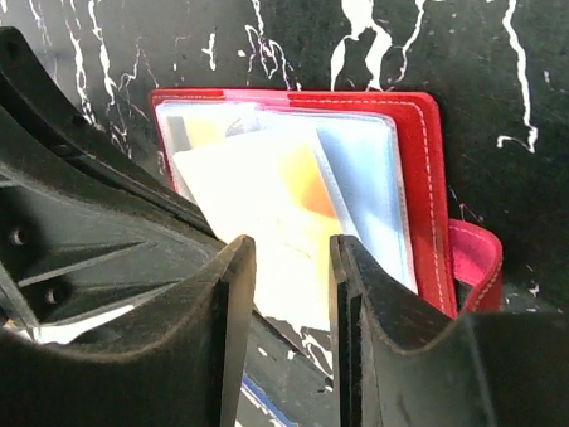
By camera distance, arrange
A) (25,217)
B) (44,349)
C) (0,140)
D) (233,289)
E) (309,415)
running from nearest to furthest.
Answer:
(44,349) < (233,289) < (0,140) < (25,217) < (309,415)

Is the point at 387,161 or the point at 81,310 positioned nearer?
the point at 387,161

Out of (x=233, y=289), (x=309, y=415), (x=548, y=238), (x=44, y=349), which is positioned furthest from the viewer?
(x=309, y=415)

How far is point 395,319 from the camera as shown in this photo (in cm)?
8.1

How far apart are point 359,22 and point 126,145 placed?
0.20 meters

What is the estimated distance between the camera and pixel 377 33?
143 mm

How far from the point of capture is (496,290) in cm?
14.3

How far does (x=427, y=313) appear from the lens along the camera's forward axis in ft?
0.27

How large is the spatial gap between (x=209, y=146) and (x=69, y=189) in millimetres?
48

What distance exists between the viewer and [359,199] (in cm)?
16.5

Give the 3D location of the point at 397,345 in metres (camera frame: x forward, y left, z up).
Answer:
(0.061, -0.014, -0.016)

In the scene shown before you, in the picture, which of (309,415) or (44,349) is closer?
(44,349)

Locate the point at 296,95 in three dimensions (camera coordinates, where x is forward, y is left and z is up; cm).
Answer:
(17.3, -0.4, 4.2)

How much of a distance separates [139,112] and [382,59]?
167 mm

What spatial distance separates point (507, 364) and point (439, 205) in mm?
118

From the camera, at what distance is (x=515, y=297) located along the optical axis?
0.483 feet

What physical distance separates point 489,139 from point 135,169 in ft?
0.42

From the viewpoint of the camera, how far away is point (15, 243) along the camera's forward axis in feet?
0.59

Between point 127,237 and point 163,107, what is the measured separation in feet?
0.24

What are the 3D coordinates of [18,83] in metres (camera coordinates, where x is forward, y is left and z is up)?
(0.171, 0.090, 0.044)

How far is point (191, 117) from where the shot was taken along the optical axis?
21.4 centimetres

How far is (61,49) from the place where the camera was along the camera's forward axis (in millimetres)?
312

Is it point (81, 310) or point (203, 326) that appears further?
point (81, 310)
